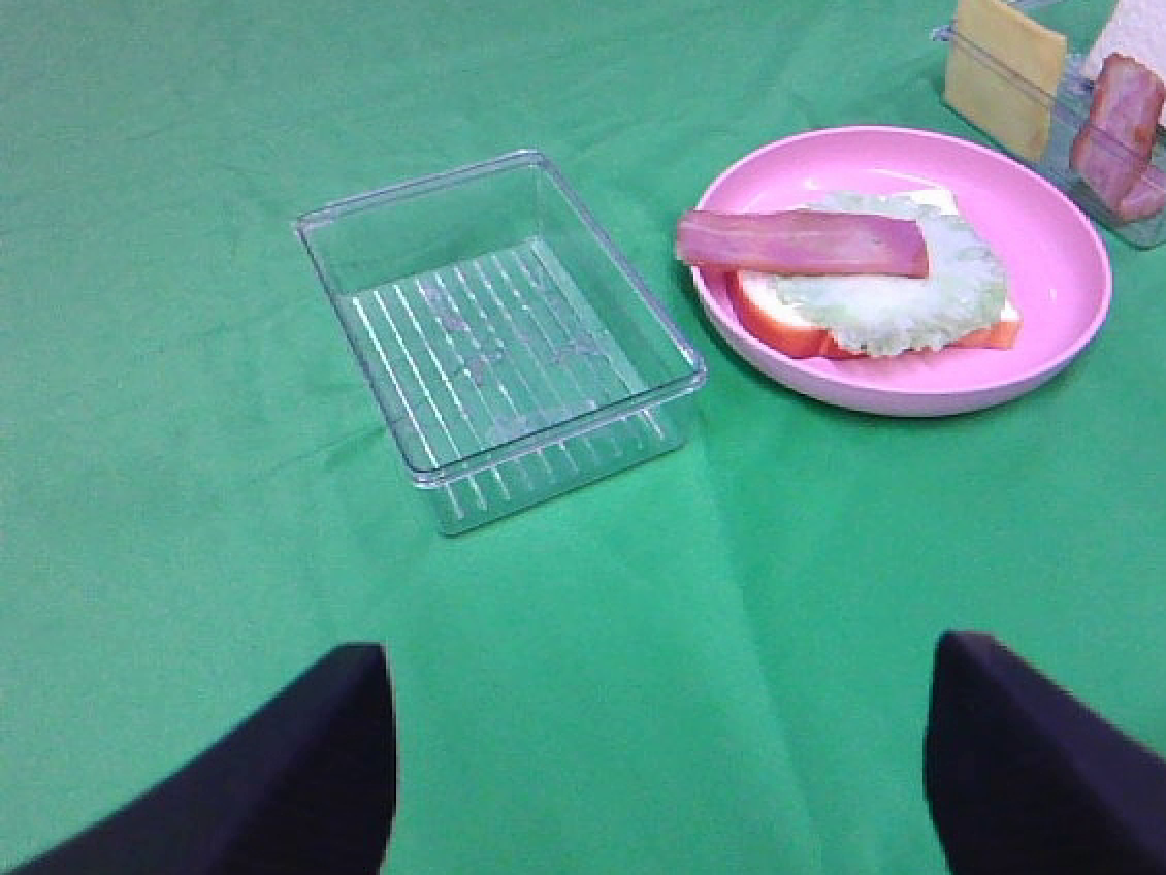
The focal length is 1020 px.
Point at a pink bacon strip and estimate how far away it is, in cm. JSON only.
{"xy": [799, 240], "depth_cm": 51.1}
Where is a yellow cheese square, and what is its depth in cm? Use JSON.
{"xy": [997, 100], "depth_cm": 61.3}
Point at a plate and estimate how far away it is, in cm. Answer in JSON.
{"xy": [1047, 244], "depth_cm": 54.3}
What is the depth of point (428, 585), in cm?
41.9
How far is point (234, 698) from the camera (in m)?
0.387
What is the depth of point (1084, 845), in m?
0.084
